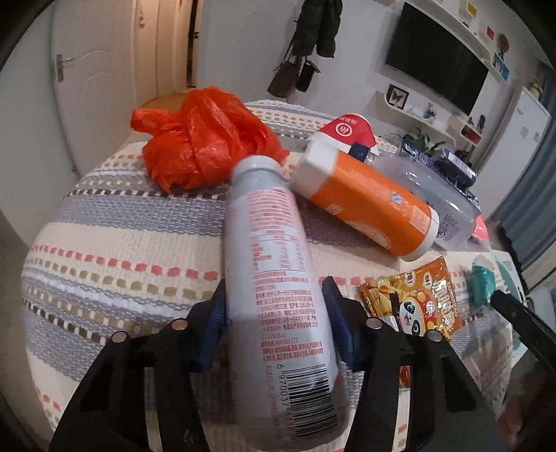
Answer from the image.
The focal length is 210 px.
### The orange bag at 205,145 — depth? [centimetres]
13.8 cm or so.

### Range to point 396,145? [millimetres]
Its depth is about 1620 mm.

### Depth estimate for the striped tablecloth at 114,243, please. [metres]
It's about 0.125 m away.

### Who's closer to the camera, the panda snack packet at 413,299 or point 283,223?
It's point 283,223.

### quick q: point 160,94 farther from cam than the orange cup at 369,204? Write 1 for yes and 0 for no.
1

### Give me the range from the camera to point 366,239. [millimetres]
Its depth is about 170 mm.

